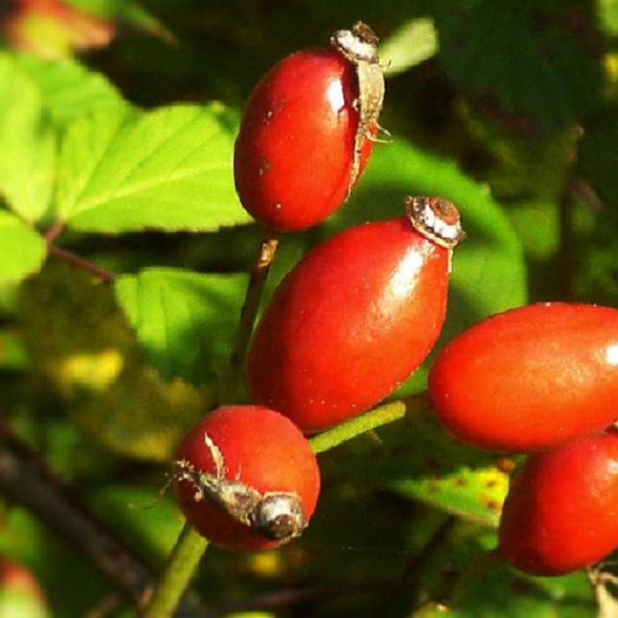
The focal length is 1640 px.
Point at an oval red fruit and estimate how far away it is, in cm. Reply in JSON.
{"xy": [546, 374], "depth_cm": 13.3}
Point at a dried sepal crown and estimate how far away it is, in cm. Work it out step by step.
Pixel: (246, 500)
Edge pixels: (177, 463), (302, 531)
Size in pixels = √((302 - 177)² + (531 - 463)²) = 142 px
Actual size ≈ 1.1 cm
Distance from the camera = focal length × actual size / size in pixels = 1640 × 1.1 / 142 = 12.7 cm
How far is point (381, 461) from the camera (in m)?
0.165
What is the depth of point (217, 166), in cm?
17.7
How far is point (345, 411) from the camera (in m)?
0.137
